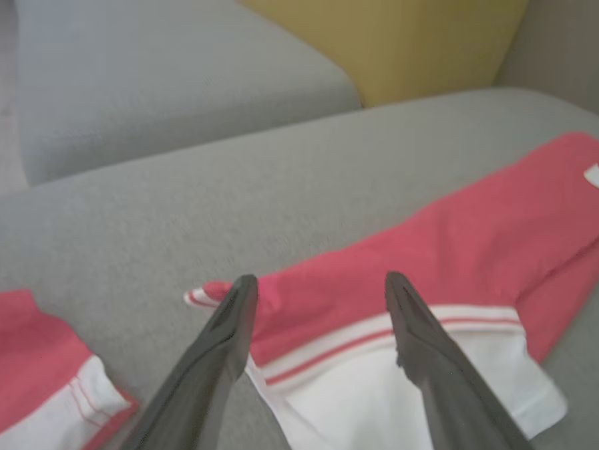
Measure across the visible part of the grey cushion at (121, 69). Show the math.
Actual span ≈ 51.2 cm
Endpoints: (19, 93), (285, 31)
Apparent span = √((285 - 19)² + (93 - 31)²) = 273 px
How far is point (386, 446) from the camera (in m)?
0.151
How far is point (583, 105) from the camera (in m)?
0.622
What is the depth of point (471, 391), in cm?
6.4
